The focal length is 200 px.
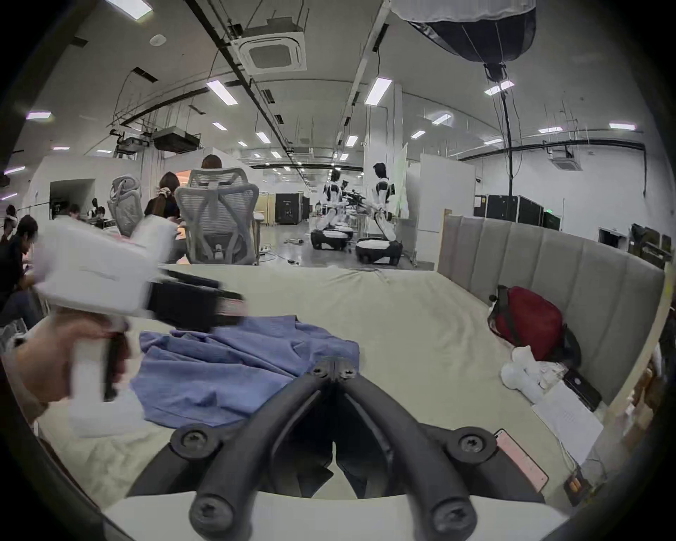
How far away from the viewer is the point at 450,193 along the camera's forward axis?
266.8 centimetres

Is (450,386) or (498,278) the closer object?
(450,386)

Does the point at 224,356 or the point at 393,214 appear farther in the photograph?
the point at 393,214

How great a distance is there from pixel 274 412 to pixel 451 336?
0.576 m

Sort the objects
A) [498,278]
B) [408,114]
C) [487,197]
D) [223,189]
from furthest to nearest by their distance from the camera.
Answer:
1. [408,114]
2. [487,197]
3. [223,189]
4. [498,278]

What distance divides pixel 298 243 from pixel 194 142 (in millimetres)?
5429

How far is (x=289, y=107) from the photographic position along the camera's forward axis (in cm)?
497.2

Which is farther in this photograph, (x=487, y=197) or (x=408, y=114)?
(x=408, y=114)

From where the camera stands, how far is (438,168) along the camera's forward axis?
2.567 m

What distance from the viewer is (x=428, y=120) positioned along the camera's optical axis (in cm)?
505.4

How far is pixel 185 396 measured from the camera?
0.818 feet

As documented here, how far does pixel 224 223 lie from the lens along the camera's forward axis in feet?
3.470

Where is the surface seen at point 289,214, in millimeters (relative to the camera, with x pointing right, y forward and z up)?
(-1659, 6573, 1944)

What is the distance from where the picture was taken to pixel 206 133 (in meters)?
4.905

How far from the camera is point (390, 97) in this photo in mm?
4432

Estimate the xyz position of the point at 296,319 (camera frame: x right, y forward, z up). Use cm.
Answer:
(-12.0, 56.7, -14.2)

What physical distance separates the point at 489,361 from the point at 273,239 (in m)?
4.653

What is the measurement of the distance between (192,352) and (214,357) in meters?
0.062

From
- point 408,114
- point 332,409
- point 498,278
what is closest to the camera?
point 332,409

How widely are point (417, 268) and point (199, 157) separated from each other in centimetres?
712.4

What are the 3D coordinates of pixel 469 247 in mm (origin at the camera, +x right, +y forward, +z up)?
(614, 803, 110)

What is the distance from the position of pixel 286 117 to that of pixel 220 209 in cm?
669.8

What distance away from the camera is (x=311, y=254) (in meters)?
3.398
